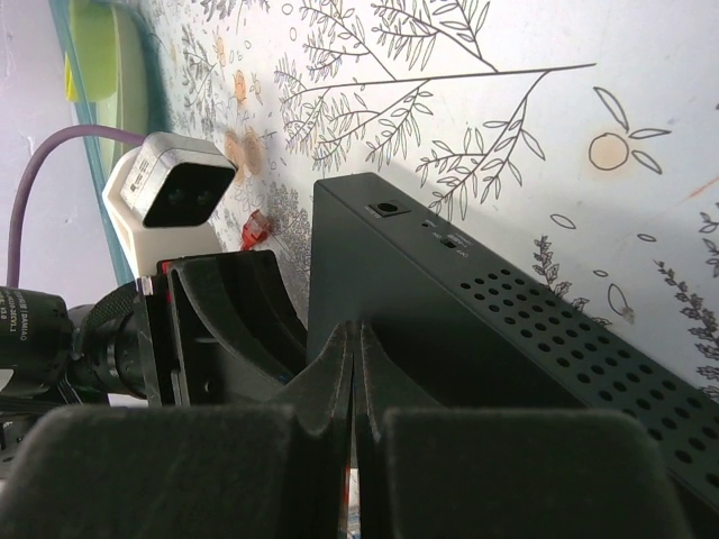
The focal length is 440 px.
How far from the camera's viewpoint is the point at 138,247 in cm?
21.4

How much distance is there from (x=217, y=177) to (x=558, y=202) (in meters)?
0.17

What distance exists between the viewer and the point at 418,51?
13.5cm

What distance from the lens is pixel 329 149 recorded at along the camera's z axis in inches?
7.66

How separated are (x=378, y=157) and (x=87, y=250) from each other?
2.173 ft

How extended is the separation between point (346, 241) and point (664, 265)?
8.9cm

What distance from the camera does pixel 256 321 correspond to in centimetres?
22.6

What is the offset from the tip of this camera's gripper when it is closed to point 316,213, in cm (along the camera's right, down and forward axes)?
(-1.5, -4.1, 1.3)

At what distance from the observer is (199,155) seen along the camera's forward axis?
0.22 meters

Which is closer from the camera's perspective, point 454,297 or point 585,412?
point 585,412

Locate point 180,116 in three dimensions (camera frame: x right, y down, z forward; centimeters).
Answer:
(-17.2, -15.1, 41.9)

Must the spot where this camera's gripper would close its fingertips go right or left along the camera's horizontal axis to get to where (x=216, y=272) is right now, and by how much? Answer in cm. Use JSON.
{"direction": "left", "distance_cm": 6.8}

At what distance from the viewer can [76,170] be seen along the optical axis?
0.62m

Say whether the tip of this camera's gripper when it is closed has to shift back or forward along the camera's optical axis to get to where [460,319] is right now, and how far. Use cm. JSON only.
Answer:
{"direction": "back", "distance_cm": 4.1}

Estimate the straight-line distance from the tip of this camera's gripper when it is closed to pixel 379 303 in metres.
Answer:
0.02

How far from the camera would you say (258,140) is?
0.26 m

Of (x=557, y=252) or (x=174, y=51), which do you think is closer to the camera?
(x=557, y=252)

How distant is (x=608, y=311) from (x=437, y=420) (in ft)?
0.28

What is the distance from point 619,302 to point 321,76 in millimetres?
145

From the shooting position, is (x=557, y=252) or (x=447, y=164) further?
(x=447, y=164)

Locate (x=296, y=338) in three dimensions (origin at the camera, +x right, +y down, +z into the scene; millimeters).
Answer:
(-32, 32, 223)

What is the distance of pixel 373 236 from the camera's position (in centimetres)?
13.3

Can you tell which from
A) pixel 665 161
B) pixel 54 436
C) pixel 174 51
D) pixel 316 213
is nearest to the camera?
pixel 54 436

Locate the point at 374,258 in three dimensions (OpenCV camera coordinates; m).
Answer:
(0.005, -0.005, 0.135)

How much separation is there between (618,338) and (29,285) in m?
0.78

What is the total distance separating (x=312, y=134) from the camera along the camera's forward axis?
0.20m

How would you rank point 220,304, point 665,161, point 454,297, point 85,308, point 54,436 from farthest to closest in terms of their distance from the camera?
1. point 85,308
2. point 220,304
3. point 454,297
4. point 665,161
5. point 54,436
